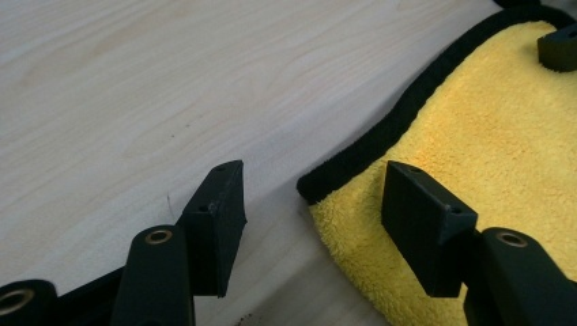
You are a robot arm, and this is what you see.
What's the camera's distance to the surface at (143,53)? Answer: The surface at (143,53) sits about 5.8 inches away.
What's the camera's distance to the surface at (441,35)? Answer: The surface at (441,35) sits about 6.4 inches away.
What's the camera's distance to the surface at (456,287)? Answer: The surface at (456,287) sits about 2.7 inches away.
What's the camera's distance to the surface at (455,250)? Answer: The surface at (455,250) sits about 2.7 inches away.
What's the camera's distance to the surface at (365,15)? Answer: The surface at (365,15) sits about 6.6 inches away.
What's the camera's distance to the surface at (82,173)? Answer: The surface at (82,173) sits about 4.7 inches away.
